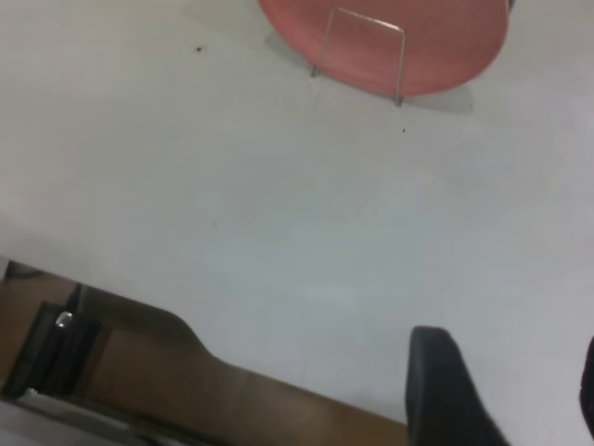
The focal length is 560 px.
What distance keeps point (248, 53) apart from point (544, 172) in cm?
29.2

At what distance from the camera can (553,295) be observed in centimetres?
47.7

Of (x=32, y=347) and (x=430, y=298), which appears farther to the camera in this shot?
(x=32, y=347)

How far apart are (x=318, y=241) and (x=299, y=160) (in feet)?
0.254

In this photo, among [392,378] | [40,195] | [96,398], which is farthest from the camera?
[96,398]

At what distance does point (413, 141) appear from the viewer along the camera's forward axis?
0.515 metres

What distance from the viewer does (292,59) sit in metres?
0.538

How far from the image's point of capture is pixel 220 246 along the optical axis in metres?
0.493

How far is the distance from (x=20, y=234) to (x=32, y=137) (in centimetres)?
9.2

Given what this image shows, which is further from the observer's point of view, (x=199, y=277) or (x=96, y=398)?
(x=96, y=398)

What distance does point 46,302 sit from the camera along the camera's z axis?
1.462m

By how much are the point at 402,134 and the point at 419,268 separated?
0.124m

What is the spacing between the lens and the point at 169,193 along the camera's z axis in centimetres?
50.6

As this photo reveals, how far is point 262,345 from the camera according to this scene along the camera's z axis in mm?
471

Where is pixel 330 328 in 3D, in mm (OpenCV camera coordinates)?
(32, 85, 473)

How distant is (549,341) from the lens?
46.8 centimetres

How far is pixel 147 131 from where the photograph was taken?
522 mm

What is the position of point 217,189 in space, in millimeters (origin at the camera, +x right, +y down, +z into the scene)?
(-67, -35, 507)

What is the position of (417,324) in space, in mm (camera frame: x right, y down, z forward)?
(104, 81, 473)

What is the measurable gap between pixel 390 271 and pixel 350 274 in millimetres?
34

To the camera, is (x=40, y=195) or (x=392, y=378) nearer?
(x=392, y=378)

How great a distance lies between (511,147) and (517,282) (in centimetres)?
12.2

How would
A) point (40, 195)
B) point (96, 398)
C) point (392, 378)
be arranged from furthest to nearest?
point (96, 398) > point (40, 195) > point (392, 378)
